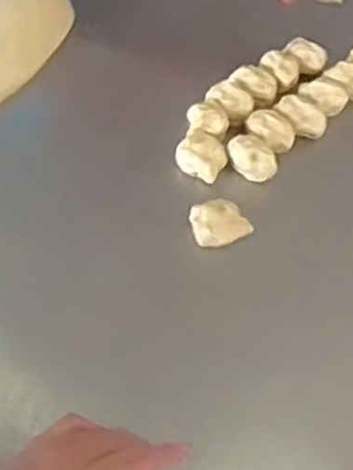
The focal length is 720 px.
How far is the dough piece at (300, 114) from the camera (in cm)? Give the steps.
Opposite edges: (280, 98), (323, 134)
Real size ≈ 6.4 cm
Size in the image = sqrt((323 - 280)^2 + (134 - 98)^2) = 56 px
Distance from the camera = focal length * real size / size in the image = 720 * 6.4 / 56 = 82.3 cm
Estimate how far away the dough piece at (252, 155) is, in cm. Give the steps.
Opposite edges: (229, 158), (276, 158)
Real size ≈ 5.1 cm
Size in the image = 276 - 229 = 47 px
Distance from the camera = focal length * real size / size in the image = 720 * 5.1 / 47 = 78.1 cm
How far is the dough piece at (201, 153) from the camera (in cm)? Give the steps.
Opposite edges: (180, 140), (222, 170)
Real size ≈ 5.6 cm
Size in the image = sqrt((222 - 180)^2 + (170 - 140)^2) = 52 px
Distance from the camera = focal length * real size / size in the image = 720 * 5.6 / 52 = 77.5 cm
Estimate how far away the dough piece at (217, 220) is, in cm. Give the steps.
Opposite edges: (190, 225), (253, 226)
Real size ≈ 6.4 cm
Size in the image = sqrt((253 - 190)^2 + (226 - 225)^2) = 63 px
Distance from the camera = focal length * real size / size in the image = 720 * 6.4 / 63 = 73.1 cm
